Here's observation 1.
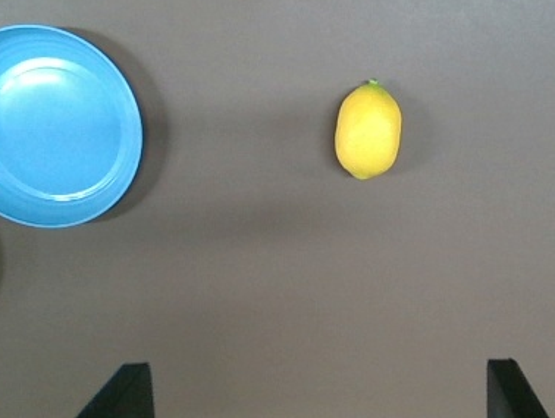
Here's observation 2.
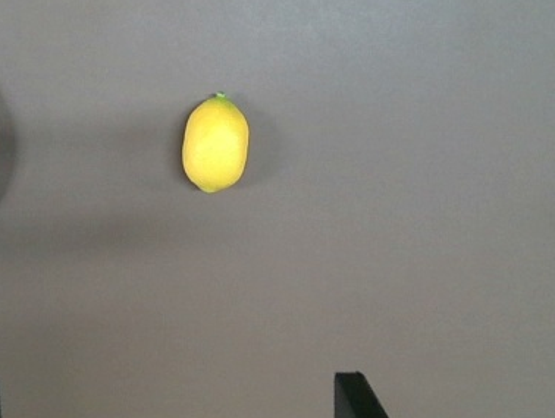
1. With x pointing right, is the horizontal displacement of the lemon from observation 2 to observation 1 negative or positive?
Positive.
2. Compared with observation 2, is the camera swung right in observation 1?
No.
